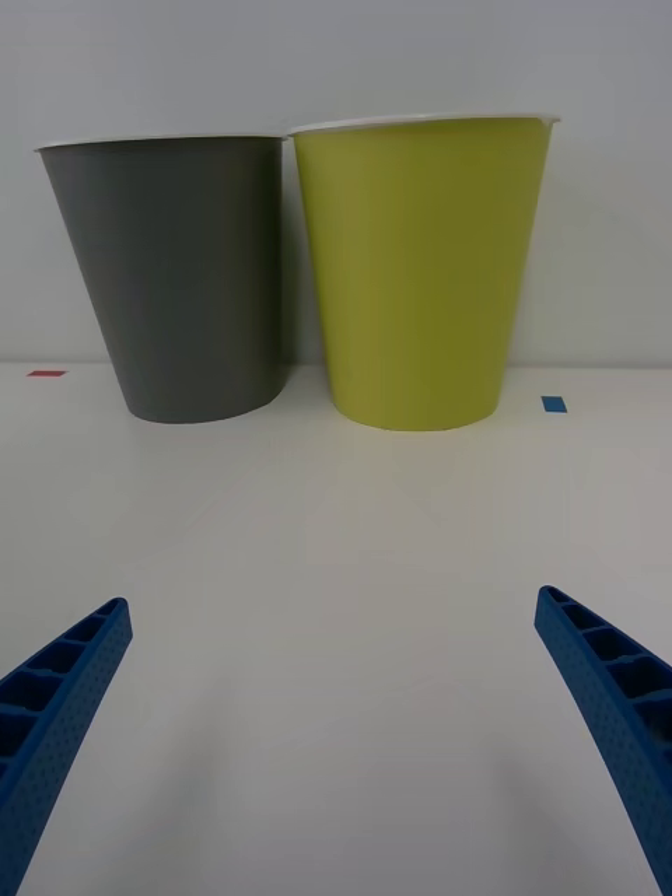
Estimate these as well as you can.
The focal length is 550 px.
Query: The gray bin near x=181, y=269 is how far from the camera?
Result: 42.8 cm.
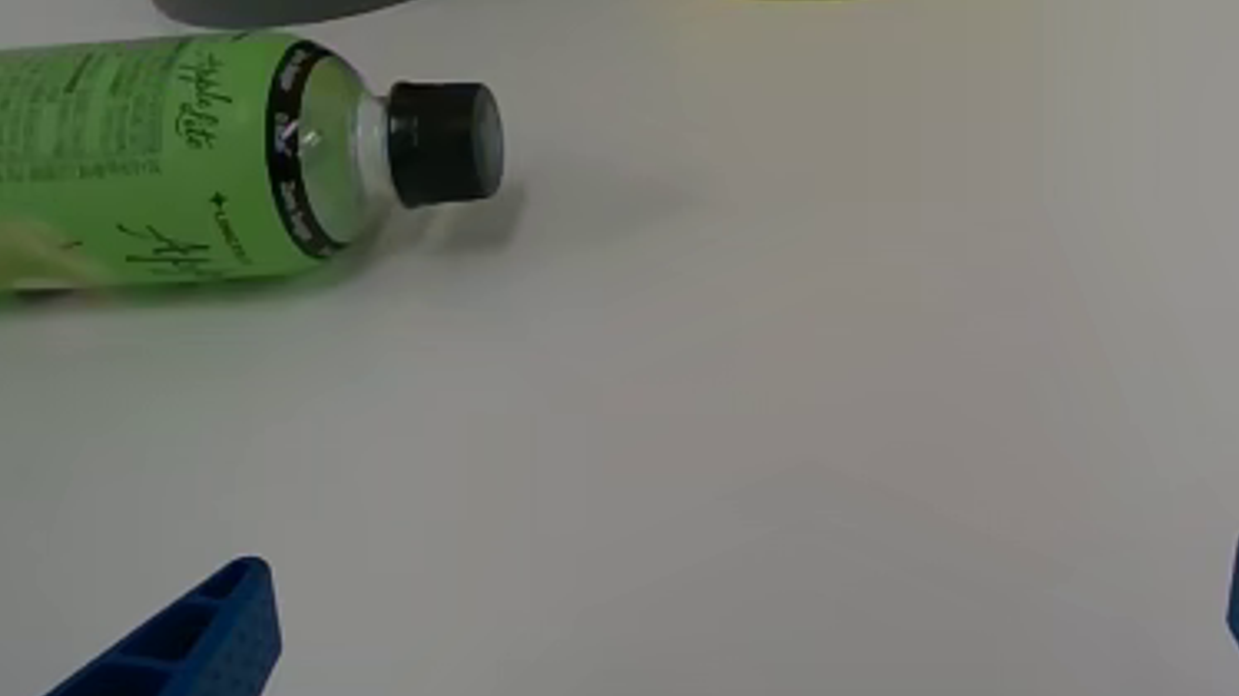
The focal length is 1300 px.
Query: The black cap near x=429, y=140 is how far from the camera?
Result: 32.0 cm.
